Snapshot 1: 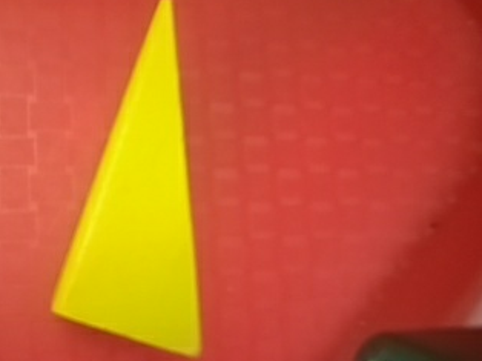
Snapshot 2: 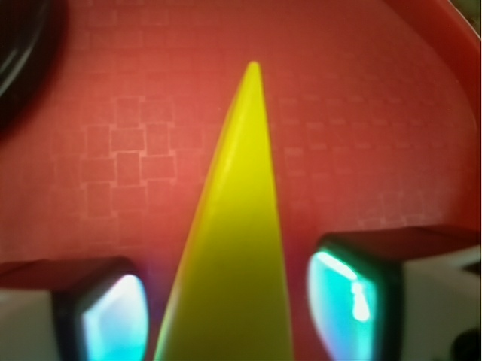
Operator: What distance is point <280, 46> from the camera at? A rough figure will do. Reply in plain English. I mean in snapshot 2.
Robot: The estimated depth of point <280, 46> from the camera is 8 centimetres.
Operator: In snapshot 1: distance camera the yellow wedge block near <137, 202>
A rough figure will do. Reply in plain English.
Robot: Looking through the camera, the yellow wedge block near <137, 202> is about 9 centimetres away.
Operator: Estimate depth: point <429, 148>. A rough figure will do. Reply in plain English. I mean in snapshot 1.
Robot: Point <429, 148> has a depth from the camera of 14 centimetres.
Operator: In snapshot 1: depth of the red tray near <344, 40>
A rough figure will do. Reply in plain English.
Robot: The red tray near <344, 40> lies at roughly 14 centimetres from the camera.
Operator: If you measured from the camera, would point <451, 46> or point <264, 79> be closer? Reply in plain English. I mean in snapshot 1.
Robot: The nearer to the camera, of point <451, 46> and point <264, 79>, is point <264, 79>.
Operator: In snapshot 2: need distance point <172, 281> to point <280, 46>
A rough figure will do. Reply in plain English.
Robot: The distance of point <172, 281> from point <280, 46> is about 8 centimetres.
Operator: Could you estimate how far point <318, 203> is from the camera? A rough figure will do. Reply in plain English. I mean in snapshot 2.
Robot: The depth of point <318, 203> is 8 centimetres.
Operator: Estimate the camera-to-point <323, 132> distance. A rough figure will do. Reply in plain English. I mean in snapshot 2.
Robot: The range from the camera to point <323, 132> is 8 centimetres.
